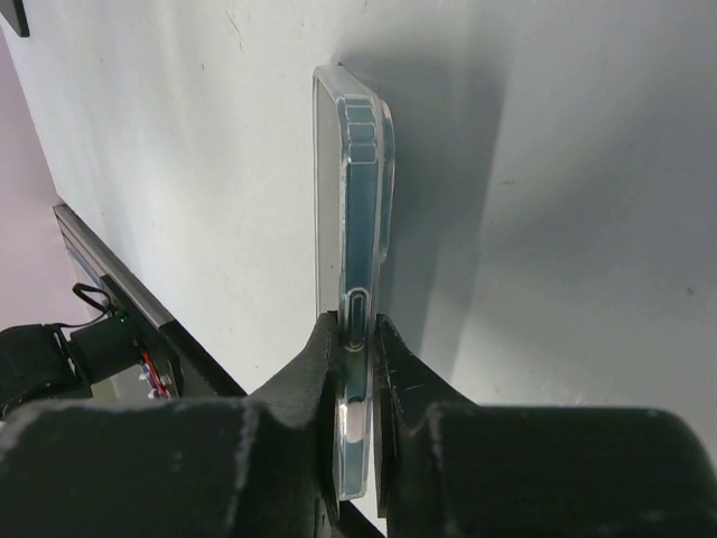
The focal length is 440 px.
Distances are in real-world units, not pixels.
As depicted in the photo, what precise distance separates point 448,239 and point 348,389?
0.06 m

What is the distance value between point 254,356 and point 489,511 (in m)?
0.29

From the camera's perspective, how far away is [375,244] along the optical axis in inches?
4.42

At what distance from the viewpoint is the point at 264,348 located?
0.29m

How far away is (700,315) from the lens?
10.3 centimetres

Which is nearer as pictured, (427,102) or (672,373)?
(672,373)

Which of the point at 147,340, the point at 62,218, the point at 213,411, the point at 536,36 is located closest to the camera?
the point at 213,411

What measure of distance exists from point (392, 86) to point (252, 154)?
0.325 ft

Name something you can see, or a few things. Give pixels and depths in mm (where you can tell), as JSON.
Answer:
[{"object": "clear case", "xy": [326, 168]}, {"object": "phone", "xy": [360, 202], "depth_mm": 106}]

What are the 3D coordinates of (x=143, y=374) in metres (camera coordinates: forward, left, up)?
(0.609, 0.307, -0.144)

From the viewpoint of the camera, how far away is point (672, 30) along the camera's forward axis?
0.09 metres

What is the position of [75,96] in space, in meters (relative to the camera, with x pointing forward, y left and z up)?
(0.403, 0.268, 0.163)

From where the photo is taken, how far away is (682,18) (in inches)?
3.42

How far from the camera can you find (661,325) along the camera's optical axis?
0.11m

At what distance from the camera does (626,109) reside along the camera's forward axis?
99mm

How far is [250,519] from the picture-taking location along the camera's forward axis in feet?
0.12

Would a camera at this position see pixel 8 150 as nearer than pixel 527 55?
No

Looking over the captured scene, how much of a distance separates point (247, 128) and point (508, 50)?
0.14m
